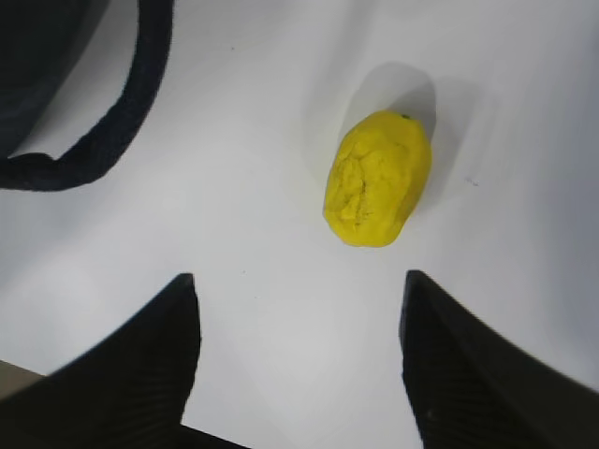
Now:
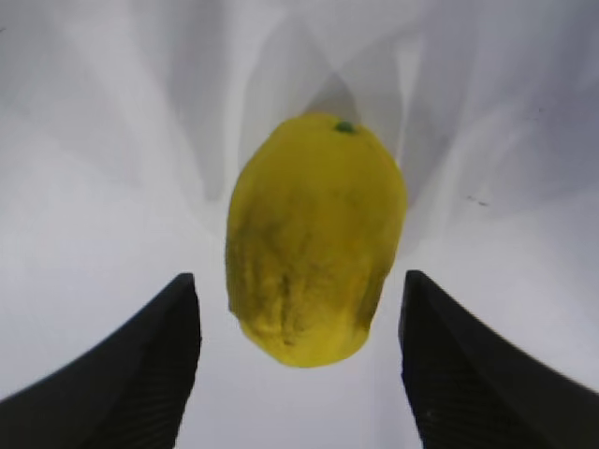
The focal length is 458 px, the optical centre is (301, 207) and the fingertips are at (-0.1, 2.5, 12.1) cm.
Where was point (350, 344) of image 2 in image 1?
[391, 229]
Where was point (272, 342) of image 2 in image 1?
[347, 224]
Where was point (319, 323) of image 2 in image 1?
[378, 211]
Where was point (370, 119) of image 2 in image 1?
[419, 118]
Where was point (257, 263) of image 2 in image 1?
[350, 175]
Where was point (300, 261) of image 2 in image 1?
[375, 173]
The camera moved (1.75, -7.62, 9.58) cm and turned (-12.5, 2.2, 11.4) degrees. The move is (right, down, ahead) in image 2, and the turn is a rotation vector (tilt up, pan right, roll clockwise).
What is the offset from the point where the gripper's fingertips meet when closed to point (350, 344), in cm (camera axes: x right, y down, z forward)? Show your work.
Match in image 1: (391, 229)
Lens distortion: small
Without the rotation = (391, 229) rotated by (12.5, -2.2, -11.4) degrees = (367, 112)
Parallax in y = 112 - 344 = -232 px
Pixels from centre = 112 - 207 = -95 px
Depth = (focal length × move down - pixels from centre × move ahead) / parallax = (458 × (-7.62) - (-95) × 9.58) / (-232) = (-3489.96 - (-910.1)) / (-232) = -2579.86 / (-232) = 11.1 cm
Right of the camera = (x - centre x) × depth / focal length = (350 - 301) × 11.1 / 458 = 1.2 cm
Down from the camera = (y - centre y) × depth / focal length = (344 - 207) × 11.1 / 458 = 3.3 cm
From the fingertips = (right, down, depth) - fingertips = (1.2, 3.3, 11.1) - (-0.1, 2.5, 12.1) = (1.3, 0.8, -1.0) cm
Between the fingers? yes
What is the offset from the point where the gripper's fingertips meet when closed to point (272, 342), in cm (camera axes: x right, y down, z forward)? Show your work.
Match in image 1: (347, 224)
Lens distortion: small
Without the rotation = (347, 224) rotated by (12.5, -2.2, -11.4) degrees = (322, 116)
Parallax in y = 116 - 342 = -226 px
Pixels from centre = 116 - 207 = -91 px
Depth = (focal length × move down - pixels from centre × move ahead) / parallax = (458 × (-7.62) - (-91) × 9.58) / (-226) = (-3489.96 - (-871.78)) / (-226) = -2618.18 / (-226) = 11.6 cm
Right of the camera = (x - centre x) × depth / focal length = (272 - 301) × 11.6 / 458 = -0.7 cm
Down from the camera = (y - centre y) × depth / focal length = (342 - 207) × 11.6 / 458 = 3.4 cm
From the fingertips = (right, down, depth) - fingertips = (-0.7, 3.4, 11.6) - (-0.1, 2.5, 12.1) = (-0.6, 0.9, -0.5) cm
Between the fingers? yes
